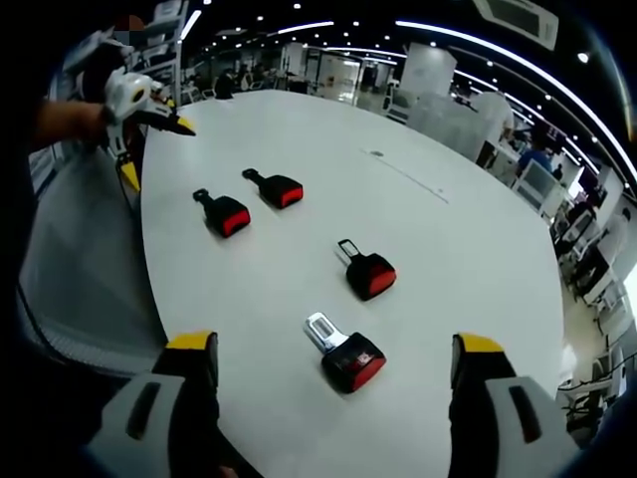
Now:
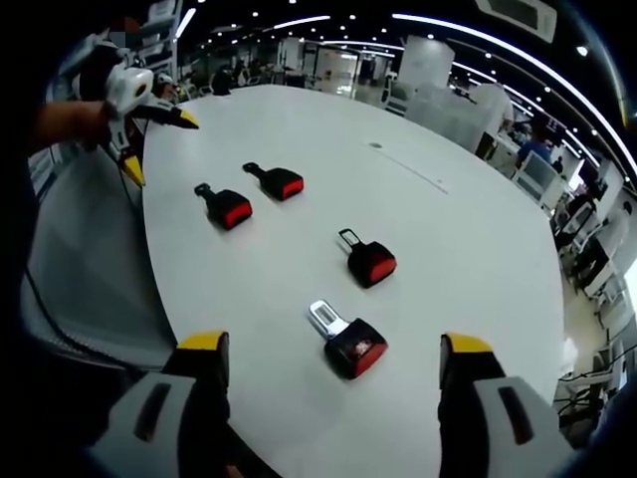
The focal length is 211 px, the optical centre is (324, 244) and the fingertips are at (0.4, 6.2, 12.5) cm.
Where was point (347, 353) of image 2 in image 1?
[344, 367]
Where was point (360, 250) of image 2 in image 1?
[359, 262]
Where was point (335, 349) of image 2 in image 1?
[333, 362]
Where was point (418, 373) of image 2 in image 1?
[418, 387]
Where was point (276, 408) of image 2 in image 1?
[269, 418]
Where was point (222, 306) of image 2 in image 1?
[217, 313]
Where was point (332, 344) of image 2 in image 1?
[330, 357]
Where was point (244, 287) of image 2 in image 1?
[240, 296]
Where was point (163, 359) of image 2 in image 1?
[154, 361]
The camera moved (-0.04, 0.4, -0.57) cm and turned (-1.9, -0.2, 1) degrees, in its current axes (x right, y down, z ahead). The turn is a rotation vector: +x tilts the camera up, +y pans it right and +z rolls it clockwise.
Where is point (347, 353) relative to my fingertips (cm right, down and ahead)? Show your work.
In image 1: (344, 367)
Lens distortion: too large to triangulate
Depth by eye ≈ 17.1 cm
Right of the camera ≈ 2.0 cm
Down from the camera ≈ 9.8 cm
Offset = (right, down, depth) - fingertips = (2.0, 9.8, 17.1) - (0.4, 6.2, 12.5) = (1.6, 3.6, 4.6) cm
Between the fingers? no
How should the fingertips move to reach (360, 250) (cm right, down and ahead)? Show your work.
In image 1: (359, 262)
Lens distortion: small
Corrected for the turn = (359, 262) rotated by (1.9, 0.2, -1) degrees = (360, 254)
Disparity in y = 254 - 250 = 4 px, too small to triangulate
Depth by eye ≈ 25.5 cm
Right of the camera = (x - centre x) * depth / focal length = (360 - 324) * 25.5 / 211 = 4.4 cm
Down from the camera = (y - centre y) * depth / focal length = (250 - 244) * 25.5 / 211 = 0.7 cm
Offset = (right, down, depth) - fingertips = (4.4, 0.7, 25.5) - (0.4, 6.2, 12.5) = (4.0, -5.5, 13.0) cm
Between the fingers? no
